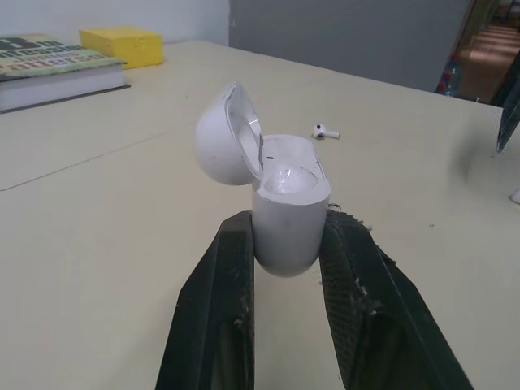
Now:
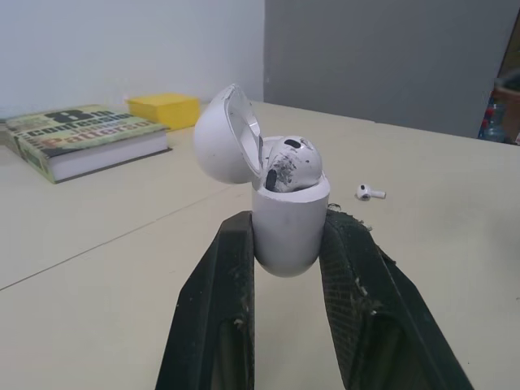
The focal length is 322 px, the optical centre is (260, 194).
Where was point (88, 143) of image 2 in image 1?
[36, 71]
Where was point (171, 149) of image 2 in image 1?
[129, 86]
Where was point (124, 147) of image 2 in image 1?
[77, 80]
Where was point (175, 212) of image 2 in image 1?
[132, 144]
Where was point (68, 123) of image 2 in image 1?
[10, 50]
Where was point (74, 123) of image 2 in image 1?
[17, 51]
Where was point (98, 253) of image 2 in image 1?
[52, 178]
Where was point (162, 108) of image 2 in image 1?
[118, 42]
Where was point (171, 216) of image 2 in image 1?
[128, 147]
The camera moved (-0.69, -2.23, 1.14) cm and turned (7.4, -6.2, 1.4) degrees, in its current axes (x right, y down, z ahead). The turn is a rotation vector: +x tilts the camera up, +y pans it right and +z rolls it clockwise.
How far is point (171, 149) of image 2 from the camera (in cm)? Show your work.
In image 1: (129, 86)
Lens distortion: small
Corrected for the turn = (129, 86) rotated by (-7.4, 6.2, -1.4) degrees = (170, 136)
Shift in y = 136 − 149 = -13 px
Pixels from centre = 136 − 194 = -58 px
Depth = (focal length × move down − pixels from centre × move ahead) / shift = (322 × (-2.23) − (-58) × 1.14) / (-13) = (-718.06 − (-66.12)) / (-13) = -651.94 / (-13) = 50.1 cm
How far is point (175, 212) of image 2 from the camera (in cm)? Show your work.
In image 1: (132, 144)
Lens distortion: small
Corrected for the turn = (132, 144) rotated by (-7.4, 6.2, -1.4) degrees = (171, 190)
Shift in y = 190 − 212 = -22 px
Pixels from centre = 190 − 194 = -4 px
Depth = (focal length × move down − pixels from centre × move ahead) / shift = (322 × (-2.23) − (-4) × 1.14) / (-22) = (-718.06 − (-4.56)) / (-22) = -713.5 / (-22) = 32.4 cm
